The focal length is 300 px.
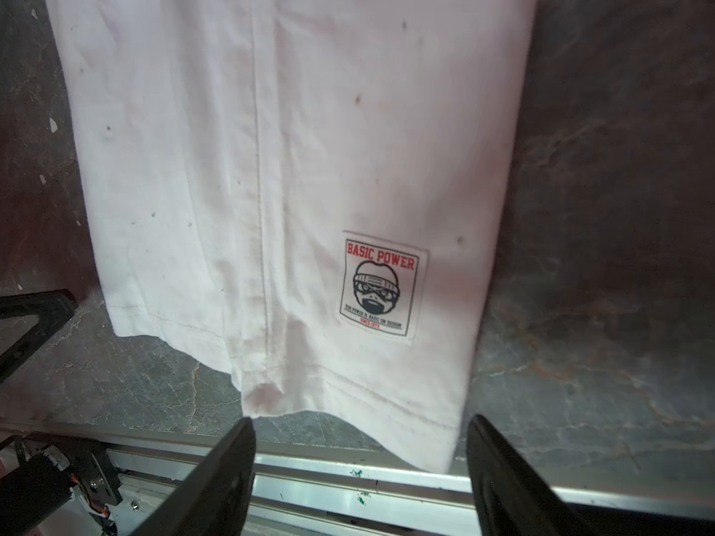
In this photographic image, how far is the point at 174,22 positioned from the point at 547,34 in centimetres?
15.2

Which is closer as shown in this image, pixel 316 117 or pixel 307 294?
pixel 316 117

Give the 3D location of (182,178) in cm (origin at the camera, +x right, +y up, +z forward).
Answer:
(-9.1, 4.4, 15.6)

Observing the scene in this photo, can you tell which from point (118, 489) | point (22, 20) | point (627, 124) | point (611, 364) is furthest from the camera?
point (118, 489)

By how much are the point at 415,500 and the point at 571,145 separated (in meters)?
0.176

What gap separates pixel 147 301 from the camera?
198 millimetres

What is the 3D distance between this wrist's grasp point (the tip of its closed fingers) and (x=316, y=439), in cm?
10.7

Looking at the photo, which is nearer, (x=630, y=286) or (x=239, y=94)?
(x=630, y=286)

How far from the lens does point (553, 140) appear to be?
9.9 cm

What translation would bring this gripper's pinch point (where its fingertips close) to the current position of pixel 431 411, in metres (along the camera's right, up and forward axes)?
(0.033, -0.011, 0.038)

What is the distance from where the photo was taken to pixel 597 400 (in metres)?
0.116

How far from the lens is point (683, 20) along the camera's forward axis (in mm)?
80

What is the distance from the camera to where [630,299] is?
0.338ft

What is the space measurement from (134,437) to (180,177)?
26.6 centimetres

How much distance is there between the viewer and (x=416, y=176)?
11.7 cm

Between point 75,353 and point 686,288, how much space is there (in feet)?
1.410

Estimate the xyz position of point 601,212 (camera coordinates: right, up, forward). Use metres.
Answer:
(0.081, 0.017, 0.099)

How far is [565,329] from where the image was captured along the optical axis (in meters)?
0.114

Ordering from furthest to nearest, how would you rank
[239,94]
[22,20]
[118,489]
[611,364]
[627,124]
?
[118,489] → [22,20] → [239,94] → [611,364] → [627,124]

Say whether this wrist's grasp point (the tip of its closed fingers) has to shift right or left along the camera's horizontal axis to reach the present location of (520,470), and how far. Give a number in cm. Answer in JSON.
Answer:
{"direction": "right", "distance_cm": 3.9}

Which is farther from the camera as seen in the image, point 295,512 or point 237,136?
point 295,512

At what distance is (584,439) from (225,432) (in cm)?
22.1

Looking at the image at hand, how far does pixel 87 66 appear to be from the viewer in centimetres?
16.4

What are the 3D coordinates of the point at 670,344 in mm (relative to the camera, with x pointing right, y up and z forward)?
(106, -24, 102)

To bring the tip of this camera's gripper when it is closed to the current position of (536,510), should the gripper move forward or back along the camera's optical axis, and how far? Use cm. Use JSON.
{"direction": "back", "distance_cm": 3.5}

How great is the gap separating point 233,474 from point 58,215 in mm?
267

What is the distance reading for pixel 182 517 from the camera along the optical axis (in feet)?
0.198
